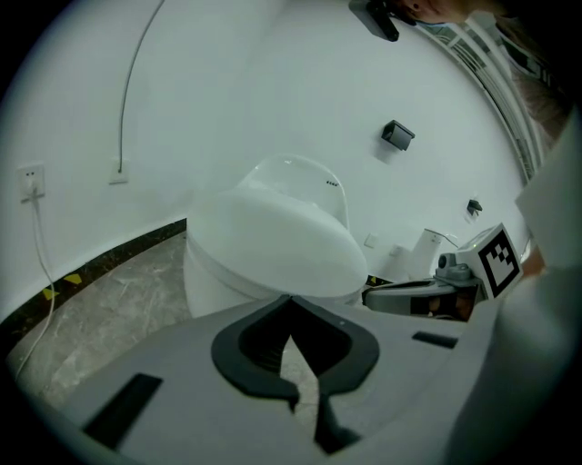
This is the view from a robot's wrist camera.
When you look at this picture and think about how far things are from the camera, which would you say is nearer, point <217, 164> or point <296, 123>?
a. point <217, 164> b. point <296, 123>
b

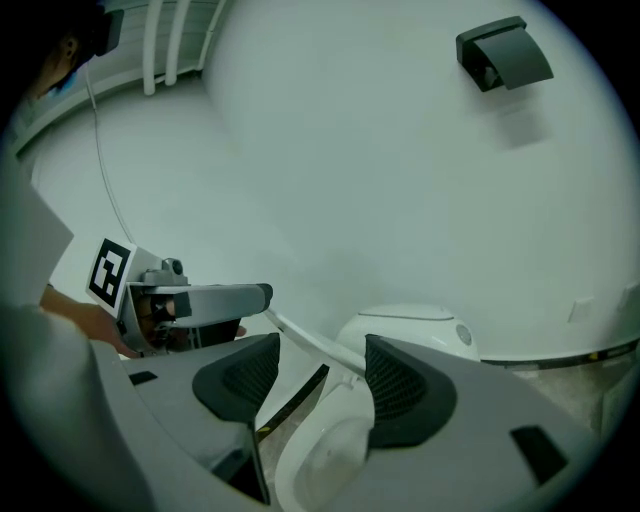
When you look at this picture and think about how far things are from the camera, which would you say is nearer, point <277, 165> or point <434, 301>?
a. point <277, 165> b. point <434, 301>
b

